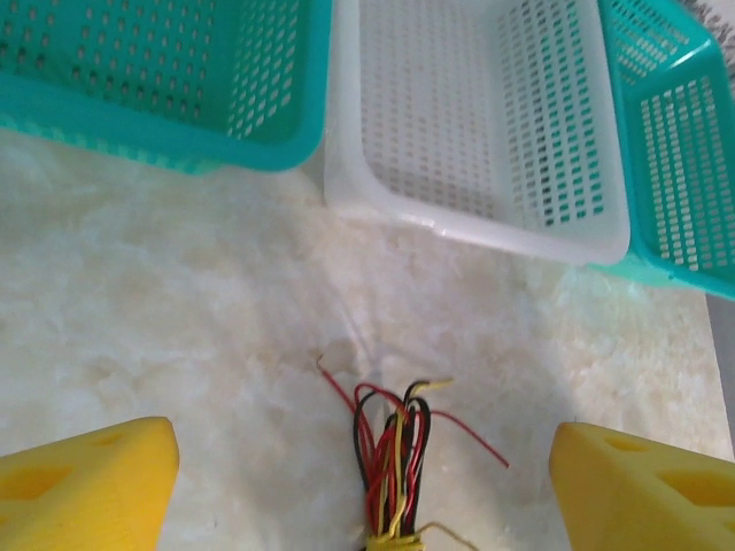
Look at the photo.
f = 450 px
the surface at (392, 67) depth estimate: 15.9 inches.
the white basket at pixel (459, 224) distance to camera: 10.6 inches.
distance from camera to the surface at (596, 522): 3.1 inches.
